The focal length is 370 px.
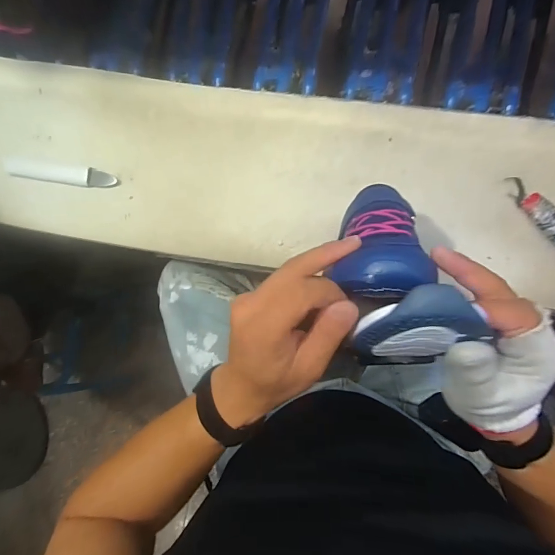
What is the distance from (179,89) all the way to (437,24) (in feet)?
1.243

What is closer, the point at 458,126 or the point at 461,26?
the point at 458,126

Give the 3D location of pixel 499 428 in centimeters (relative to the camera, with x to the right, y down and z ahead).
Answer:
(17.5, 12.0, 30.0)

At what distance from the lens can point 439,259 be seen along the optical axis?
27.3 cm

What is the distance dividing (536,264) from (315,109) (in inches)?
13.02

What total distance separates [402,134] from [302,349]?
34.7 cm

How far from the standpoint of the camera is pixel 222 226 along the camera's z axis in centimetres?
51.6

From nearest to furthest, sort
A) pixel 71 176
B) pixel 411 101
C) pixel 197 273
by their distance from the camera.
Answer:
pixel 71 176 → pixel 411 101 → pixel 197 273

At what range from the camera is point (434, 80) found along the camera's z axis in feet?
1.878

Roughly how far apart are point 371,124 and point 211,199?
0.232 m

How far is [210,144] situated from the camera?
518mm

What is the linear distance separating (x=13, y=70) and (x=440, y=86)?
2.082ft

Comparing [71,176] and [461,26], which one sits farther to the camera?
[461,26]

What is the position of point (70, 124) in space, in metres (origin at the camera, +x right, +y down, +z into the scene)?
(-0.303, -0.224, 0.532)

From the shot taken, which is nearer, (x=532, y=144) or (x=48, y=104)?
(x=532, y=144)

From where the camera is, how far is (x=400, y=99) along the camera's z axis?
564mm

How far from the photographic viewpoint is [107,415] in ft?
4.177

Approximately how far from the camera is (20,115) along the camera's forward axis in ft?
1.772

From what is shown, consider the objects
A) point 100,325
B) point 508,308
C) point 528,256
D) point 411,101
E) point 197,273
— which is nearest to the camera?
point 508,308

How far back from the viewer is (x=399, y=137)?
48.7cm

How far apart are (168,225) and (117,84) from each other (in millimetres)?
214

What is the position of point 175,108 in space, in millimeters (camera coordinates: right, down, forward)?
(-145, -237, 520)

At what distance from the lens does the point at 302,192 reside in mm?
500
